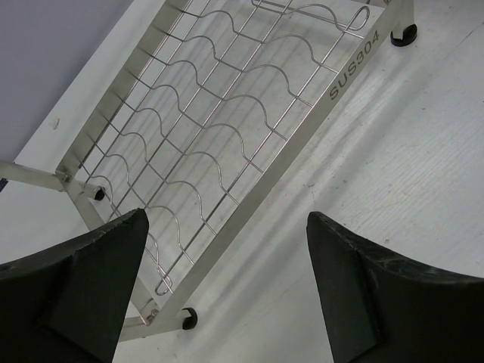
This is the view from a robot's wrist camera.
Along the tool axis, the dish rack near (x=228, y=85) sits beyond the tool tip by 274 millimetres.
